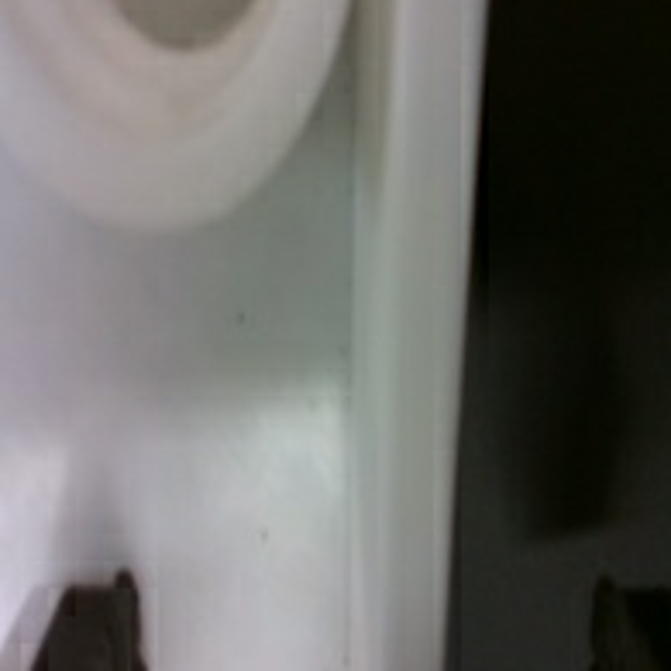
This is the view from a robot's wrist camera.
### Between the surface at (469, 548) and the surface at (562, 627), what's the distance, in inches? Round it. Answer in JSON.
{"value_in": 1}

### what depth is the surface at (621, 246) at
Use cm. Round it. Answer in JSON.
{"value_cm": 9}

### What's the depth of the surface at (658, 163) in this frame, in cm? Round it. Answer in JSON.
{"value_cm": 8}

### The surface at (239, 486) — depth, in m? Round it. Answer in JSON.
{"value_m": 0.09}

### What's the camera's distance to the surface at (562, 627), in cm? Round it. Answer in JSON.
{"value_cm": 10}

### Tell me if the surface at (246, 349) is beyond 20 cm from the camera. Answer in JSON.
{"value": false}

